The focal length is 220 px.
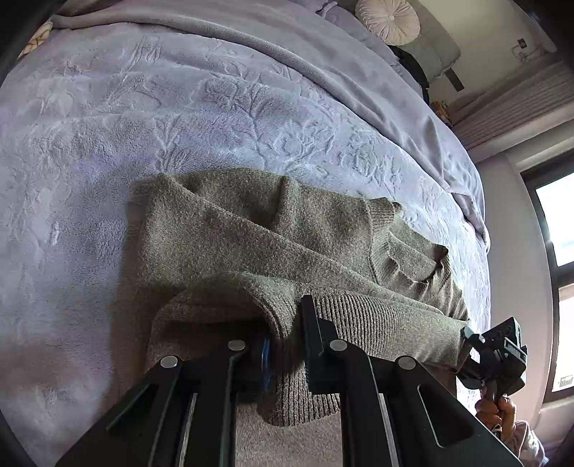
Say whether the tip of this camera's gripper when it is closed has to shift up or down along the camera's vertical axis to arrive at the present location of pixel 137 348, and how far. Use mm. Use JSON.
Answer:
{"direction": "down", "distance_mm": 24}

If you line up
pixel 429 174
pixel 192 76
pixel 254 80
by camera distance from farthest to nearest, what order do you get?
pixel 429 174 > pixel 254 80 > pixel 192 76

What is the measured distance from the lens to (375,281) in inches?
7.06

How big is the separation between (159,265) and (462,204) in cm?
67.1

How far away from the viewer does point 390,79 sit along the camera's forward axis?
0.37m

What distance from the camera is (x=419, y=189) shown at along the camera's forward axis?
274 millimetres

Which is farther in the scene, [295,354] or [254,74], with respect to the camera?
[254,74]

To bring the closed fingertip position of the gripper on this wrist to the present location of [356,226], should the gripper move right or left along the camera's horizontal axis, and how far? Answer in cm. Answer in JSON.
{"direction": "right", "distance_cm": 5.1}

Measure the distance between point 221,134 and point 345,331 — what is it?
0.521 ft

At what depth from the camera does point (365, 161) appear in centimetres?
21.5

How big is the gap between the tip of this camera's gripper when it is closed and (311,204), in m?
0.07

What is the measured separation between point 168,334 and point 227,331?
1.41 inches

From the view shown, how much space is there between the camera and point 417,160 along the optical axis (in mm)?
347

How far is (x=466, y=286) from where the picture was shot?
0.35 m

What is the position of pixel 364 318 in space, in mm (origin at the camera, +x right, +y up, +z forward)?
(43, -42, 116)

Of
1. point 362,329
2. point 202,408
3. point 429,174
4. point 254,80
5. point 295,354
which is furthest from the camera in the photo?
point 429,174

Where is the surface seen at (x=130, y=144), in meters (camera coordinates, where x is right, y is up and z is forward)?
(-0.114, 0.072, 0.117)

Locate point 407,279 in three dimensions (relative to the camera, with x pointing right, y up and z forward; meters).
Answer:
(0.122, -0.036, 0.203)

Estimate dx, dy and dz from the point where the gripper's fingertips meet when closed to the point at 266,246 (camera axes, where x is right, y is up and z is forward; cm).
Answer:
(-1.4, 3.4, 0.4)

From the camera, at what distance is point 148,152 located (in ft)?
0.40

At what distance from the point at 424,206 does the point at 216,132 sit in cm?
29.1

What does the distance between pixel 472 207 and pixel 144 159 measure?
73.7 centimetres

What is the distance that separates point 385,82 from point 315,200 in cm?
42.2

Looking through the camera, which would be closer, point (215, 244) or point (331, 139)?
point (215, 244)

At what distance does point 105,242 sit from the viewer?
4.02 inches

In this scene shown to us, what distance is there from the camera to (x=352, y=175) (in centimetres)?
20.3

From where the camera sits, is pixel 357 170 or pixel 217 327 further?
pixel 357 170
